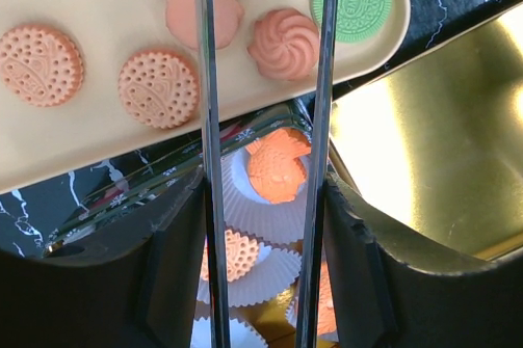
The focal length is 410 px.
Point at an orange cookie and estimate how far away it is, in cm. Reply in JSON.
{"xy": [36, 59], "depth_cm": 23.1}
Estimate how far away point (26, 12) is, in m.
0.232
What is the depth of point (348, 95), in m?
0.250
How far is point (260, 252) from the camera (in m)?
0.277
